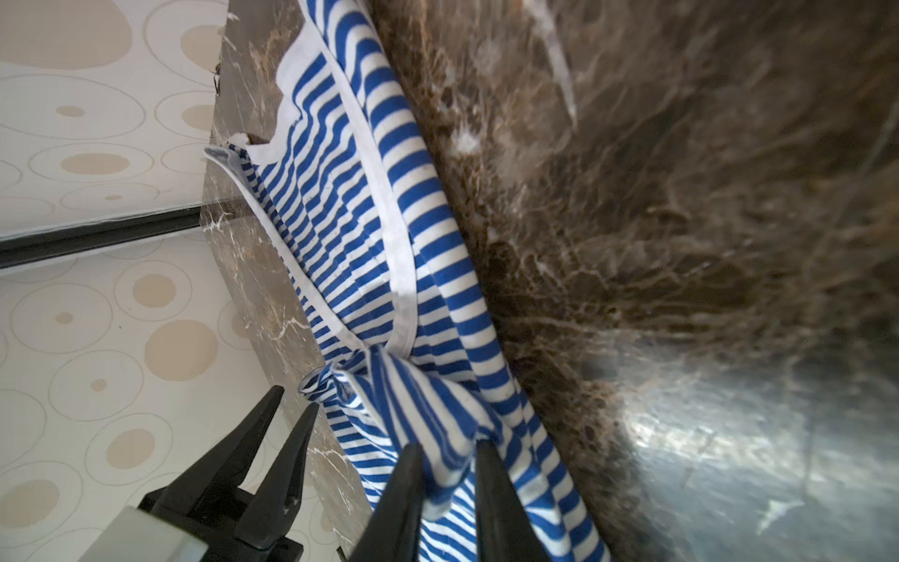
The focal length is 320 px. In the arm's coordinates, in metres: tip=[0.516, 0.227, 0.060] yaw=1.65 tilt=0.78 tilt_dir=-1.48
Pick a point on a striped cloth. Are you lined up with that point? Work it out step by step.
Striped cloth: at (342, 190)
Where the gripper would land if it went straight down: (456, 452)
Offset right in the picture ≈ -0.108 m
Offset up in the picture ≈ 0.053 m
Picture right, in the arm's axes = (cos(yaw), sin(yaw)) = (cos(1.65), sin(1.65)) = (-0.079, 0.997)
Picture up, in the arm's axes = (-sin(yaw), cos(yaw)) = (-0.997, -0.079)
Move = offset right × picture right + offset up × picture up = -0.108 × (-0.079, 0.997) + 0.053 × (-0.997, -0.079) = (-0.044, -0.112) m
New position = tip + move = (0.516, 0.227) + (-0.044, -0.112) = (0.472, 0.115) m
Length of the move = √((-0.044)² + (-0.112)²) = 0.120 m
Lined up (within 0.02 m)? 0.120 ≥ 0.02, so no
